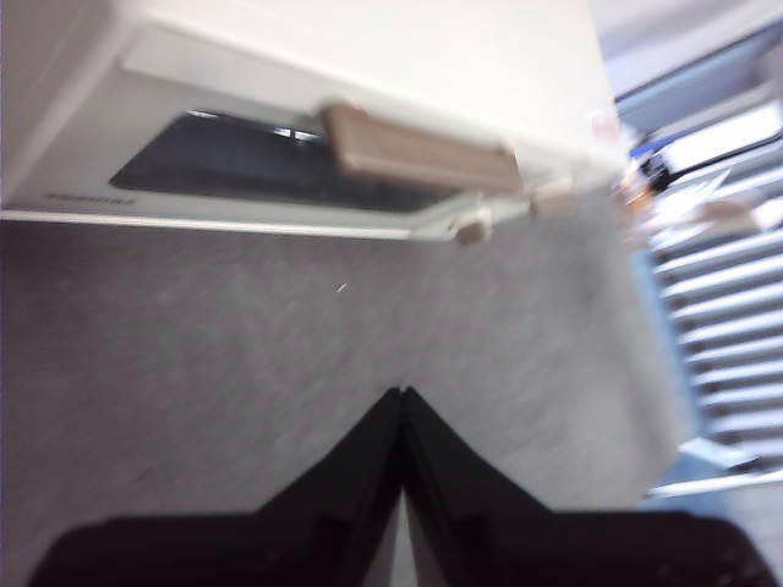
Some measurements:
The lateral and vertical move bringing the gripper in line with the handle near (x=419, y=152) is 7 millimetres right and 44 millimetres up.
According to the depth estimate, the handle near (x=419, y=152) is 248 millimetres from the camera.
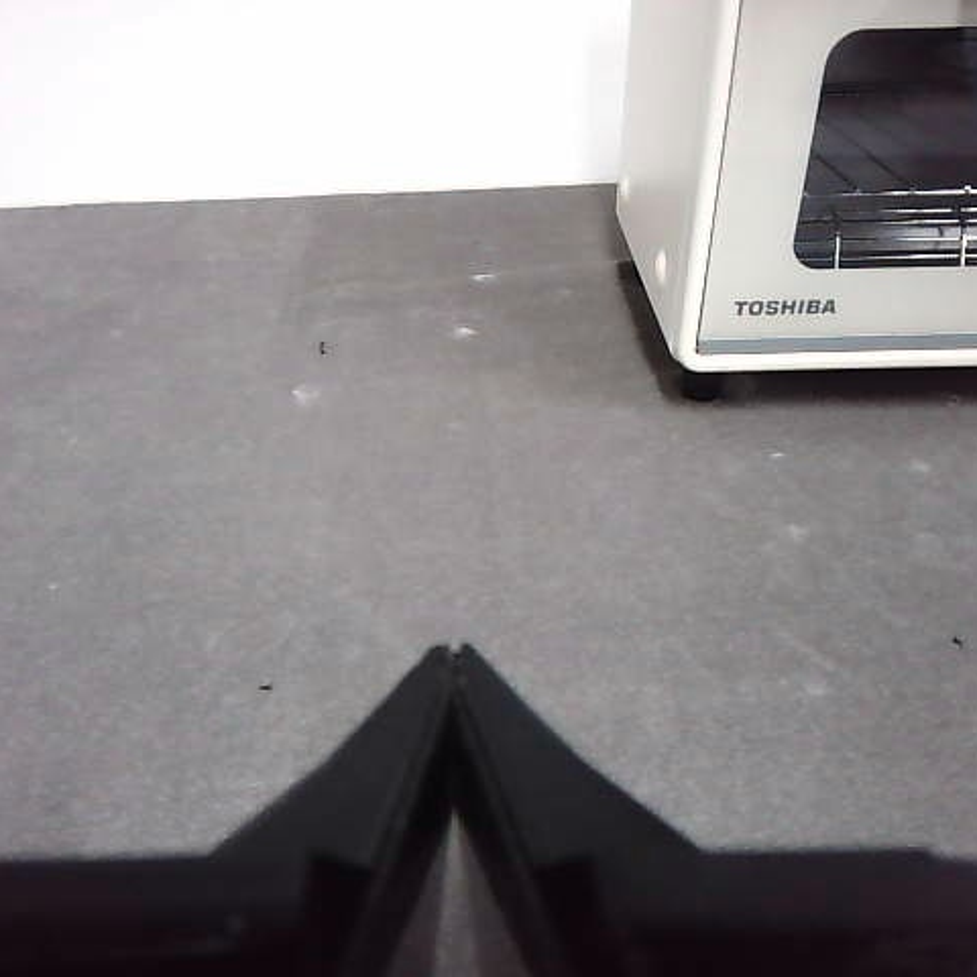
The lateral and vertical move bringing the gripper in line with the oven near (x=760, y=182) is 116 millimetres right and 57 millimetres up.
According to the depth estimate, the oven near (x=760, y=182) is 353 millimetres from the camera.
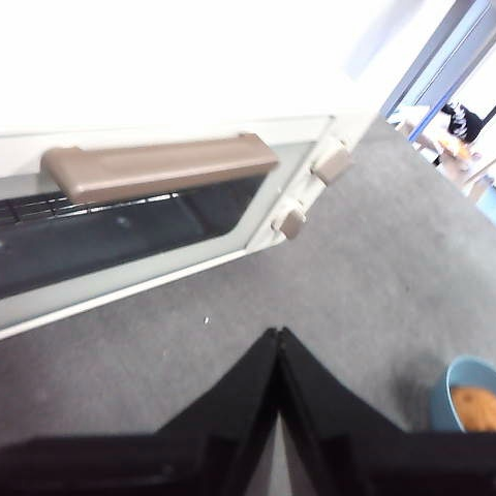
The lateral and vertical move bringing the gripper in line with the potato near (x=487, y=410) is 193 millimetres right and 223 millimetres down.
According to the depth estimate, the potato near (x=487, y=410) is 437 millimetres from the camera.
